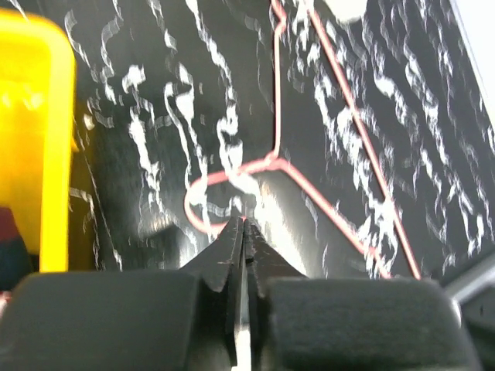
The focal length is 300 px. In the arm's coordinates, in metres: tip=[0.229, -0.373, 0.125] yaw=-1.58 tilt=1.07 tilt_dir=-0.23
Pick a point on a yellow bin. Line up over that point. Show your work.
Yellow bin: pixel (36, 59)
Where the gripper would land: (193, 230)
Gap right in the image ≈ -0.115 m
Gap up in the image ≈ 0.106 m
Image right, in the arm's axes = (cos(yaw), sin(yaw)) = (cos(-1.58), sin(-1.58)) = (-0.009, -1.000)
Image up, in the arm's axes = (-sin(yaw), cos(yaw)) = (1.000, -0.009)
Move = gap right × image right + gap up × image up = -0.115 × (-0.009, -1.000) + 0.106 × (1.000, -0.009) = (0.107, 0.114) m
Goal = tip + move = (0.229, -0.373) + (0.107, 0.114) = (0.336, -0.259) m
Length of the move = √(0.107² + 0.114²) = 0.156 m
Lined up before the move (within 0.02 m)? 0.156 ≥ 0.02, so no
